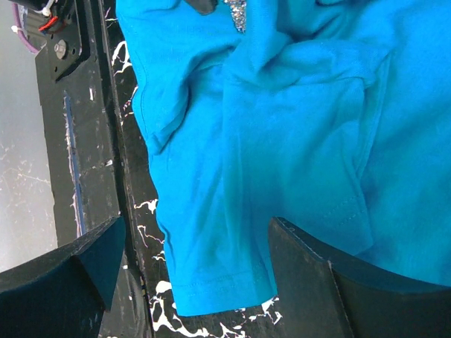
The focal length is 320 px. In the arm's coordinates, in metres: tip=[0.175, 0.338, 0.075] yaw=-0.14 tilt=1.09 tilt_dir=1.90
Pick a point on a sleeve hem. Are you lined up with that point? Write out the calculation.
Sleeve hem: pixel (222, 290)
Going straight down, the gripper lands at: (238, 214)
Gap right in the picture ≈ -0.022 m
Gap up in the picture ≈ -0.052 m
Picture right, in the arm's axes = (cos(yaw), sin(yaw)) = (cos(-0.14), sin(-0.14)) = (0.990, -0.140)
Picture up, in the arm's axes = (-sin(yaw), cos(yaw)) = (0.140, 0.990)
Move = gap right * picture right + gap up * picture up = -0.022 * (0.990, -0.140) + (-0.052) * (0.140, 0.990) = (-0.029, -0.048) m
Goal = tip + move = (0.175, 0.338) + (-0.029, -0.048) = (0.146, 0.290) m
Length of the move = sqrt((-0.029)^2 + (-0.048)^2) = 0.056 m
Lined up (within 0.02 m)? 0.056 >= 0.02, so no
